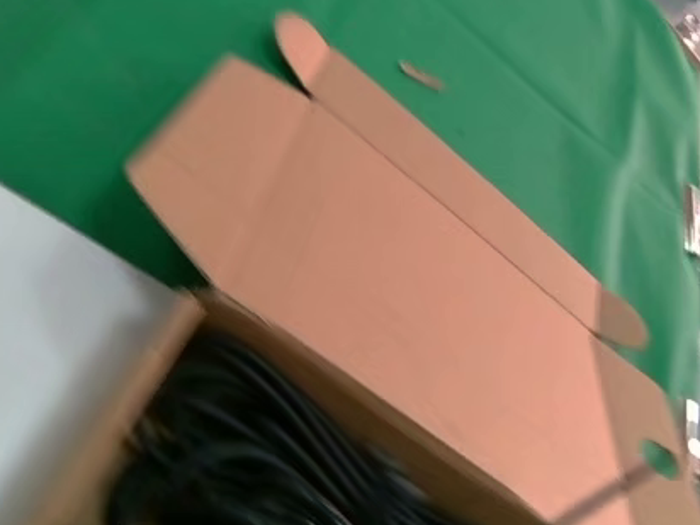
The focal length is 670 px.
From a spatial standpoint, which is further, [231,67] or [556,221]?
[556,221]

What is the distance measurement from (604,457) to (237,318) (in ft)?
0.700

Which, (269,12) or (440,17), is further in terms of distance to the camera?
(440,17)

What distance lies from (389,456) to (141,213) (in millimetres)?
144

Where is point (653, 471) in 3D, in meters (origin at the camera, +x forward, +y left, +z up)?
(0.349, -0.158, -0.109)

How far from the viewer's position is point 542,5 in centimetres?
56.0

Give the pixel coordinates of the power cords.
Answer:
(296, 517)

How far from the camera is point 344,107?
370 millimetres

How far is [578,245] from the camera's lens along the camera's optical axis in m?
0.467

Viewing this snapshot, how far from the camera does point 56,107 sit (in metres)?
0.277

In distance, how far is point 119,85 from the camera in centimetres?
29.9

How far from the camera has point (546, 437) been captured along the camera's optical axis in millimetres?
308

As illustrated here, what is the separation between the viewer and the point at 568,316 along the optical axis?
0.415m

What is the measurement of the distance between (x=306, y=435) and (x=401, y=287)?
0.090 metres

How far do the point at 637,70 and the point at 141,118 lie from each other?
492mm

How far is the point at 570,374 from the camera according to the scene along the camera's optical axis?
0.368m

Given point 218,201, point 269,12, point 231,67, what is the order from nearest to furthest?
point 218,201, point 231,67, point 269,12

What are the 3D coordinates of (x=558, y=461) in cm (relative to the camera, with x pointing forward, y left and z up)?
(30.3, -9.4, -9.0)
